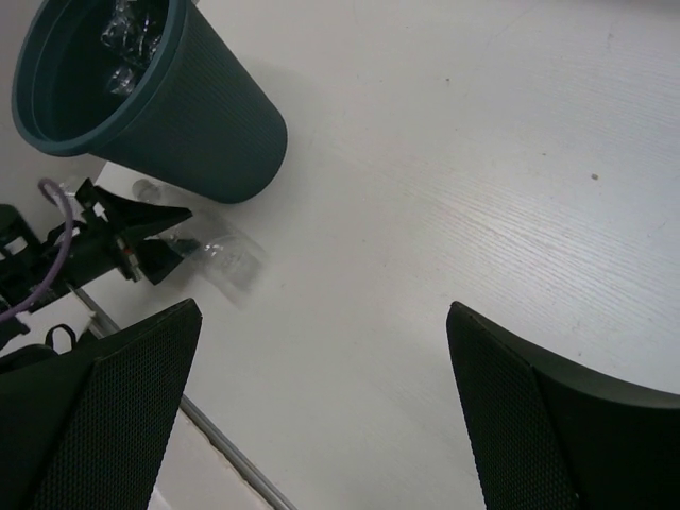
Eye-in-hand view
Operator: Is the point at [26, 147] more in the foreground than the point at [171, 213]?
A. Yes
B. No
Robot: B
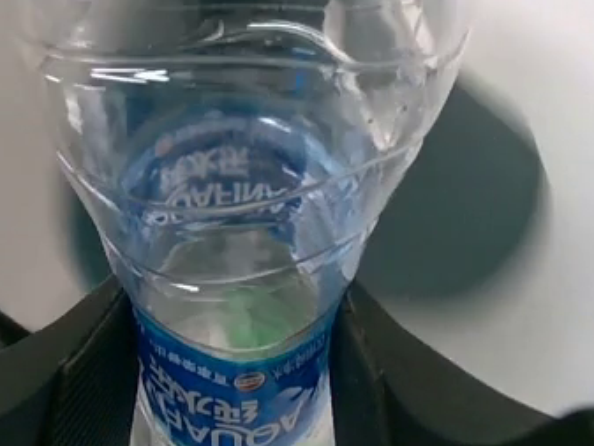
Operator: Is the point at [7, 60] more in the foreground than the point at [490, 431]?
A. Yes
B. No
Robot: B
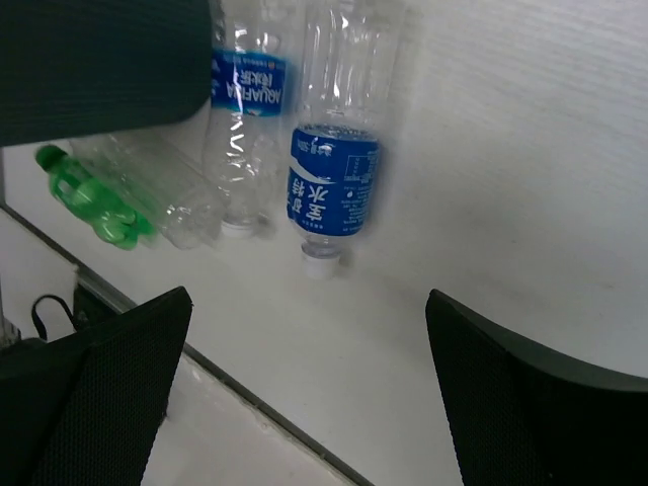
Operator: Is the point at [106, 421] more in the foreground than the point at [120, 193]?
A. No
B. Yes
Robot: B
